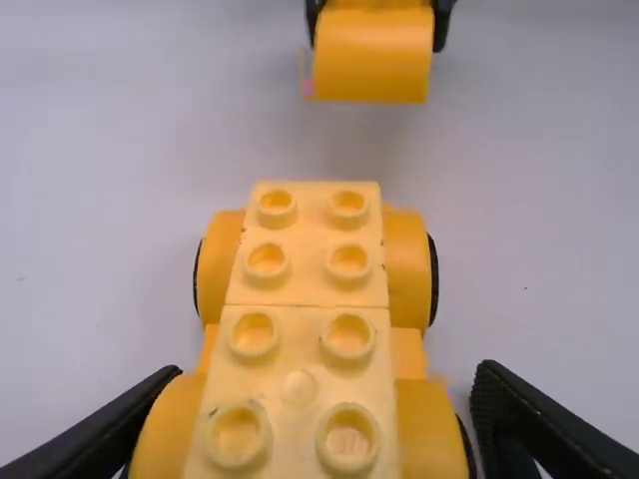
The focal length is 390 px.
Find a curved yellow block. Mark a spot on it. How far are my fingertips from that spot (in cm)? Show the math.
Where the fingertips would meet: pixel (330, 384), depth ≈ 9.5 cm
Curved yellow block: pixel (373, 52), depth ≈ 10.8 cm
Ahead = object depth - fingertip depth = 10.8 - 9.5 = 1.3 cm
Right of the fingertips ≈ 1.2 cm
Down from the fingertips ≈ -8.7 cm
Distance = sqrt(ahead^2 + right^2 + down^2) = sqrt(1.3^2 + 1.2^2 + (-8.7)^2) = 8.9 cm
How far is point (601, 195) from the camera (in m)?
0.15
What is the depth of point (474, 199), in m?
0.15
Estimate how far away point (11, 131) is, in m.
0.19
